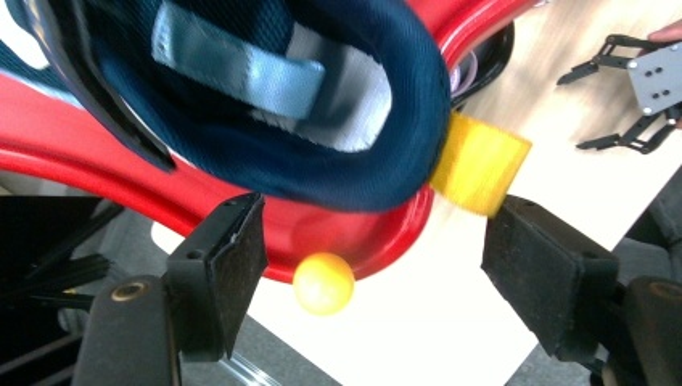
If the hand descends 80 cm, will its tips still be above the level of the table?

no

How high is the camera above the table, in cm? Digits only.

50.1

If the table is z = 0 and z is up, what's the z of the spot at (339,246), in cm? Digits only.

31.6

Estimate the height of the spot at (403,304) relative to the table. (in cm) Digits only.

0.0

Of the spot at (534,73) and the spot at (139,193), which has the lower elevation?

spot at (534,73)

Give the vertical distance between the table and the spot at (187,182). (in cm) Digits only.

34.7

